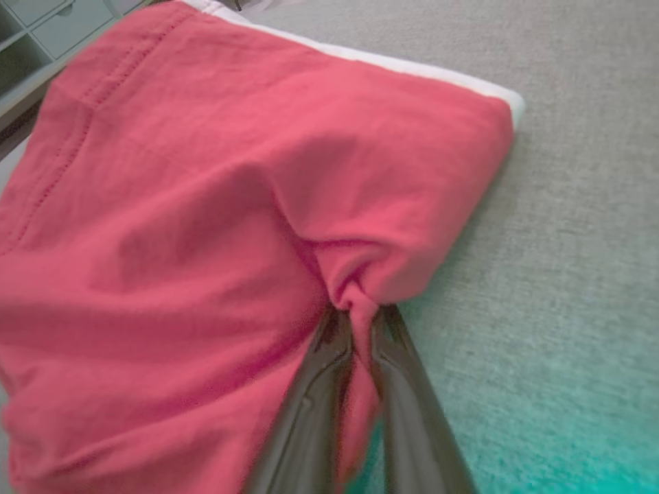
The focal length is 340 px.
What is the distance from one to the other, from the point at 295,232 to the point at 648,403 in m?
0.094

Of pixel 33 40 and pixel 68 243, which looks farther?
pixel 33 40

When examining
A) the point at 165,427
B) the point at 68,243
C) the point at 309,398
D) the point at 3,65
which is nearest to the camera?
the point at 309,398

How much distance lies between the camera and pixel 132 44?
5.12 inches

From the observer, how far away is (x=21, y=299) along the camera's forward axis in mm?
105

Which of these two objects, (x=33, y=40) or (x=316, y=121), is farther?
(x=33, y=40)

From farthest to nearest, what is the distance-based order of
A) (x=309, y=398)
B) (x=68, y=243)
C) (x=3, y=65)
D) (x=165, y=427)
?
1. (x=3, y=65)
2. (x=68, y=243)
3. (x=165, y=427)
4. (x=309, y=398)

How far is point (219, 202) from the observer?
10.1 cm

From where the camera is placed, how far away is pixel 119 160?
0.119 metres

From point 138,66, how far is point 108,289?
80 millimetres

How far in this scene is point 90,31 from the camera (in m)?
1.824

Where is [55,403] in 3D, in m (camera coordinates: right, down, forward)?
(-0.073, 0.042, 0.091)

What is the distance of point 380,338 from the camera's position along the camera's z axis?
7.9cm

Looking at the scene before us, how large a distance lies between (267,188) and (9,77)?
91.12 inches

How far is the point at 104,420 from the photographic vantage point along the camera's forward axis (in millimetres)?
89

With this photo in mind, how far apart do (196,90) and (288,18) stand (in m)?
0.213

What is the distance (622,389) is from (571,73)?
4.62 inches

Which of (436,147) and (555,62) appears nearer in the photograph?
(436,147)

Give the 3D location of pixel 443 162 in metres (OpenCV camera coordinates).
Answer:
(0.031, -0.023, 0.091)

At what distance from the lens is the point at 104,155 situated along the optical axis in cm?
12.1

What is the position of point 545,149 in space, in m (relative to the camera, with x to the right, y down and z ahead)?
(0.071, -0.032, 0.108)

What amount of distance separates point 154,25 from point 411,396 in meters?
0.153

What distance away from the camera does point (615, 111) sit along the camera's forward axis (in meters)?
0.107
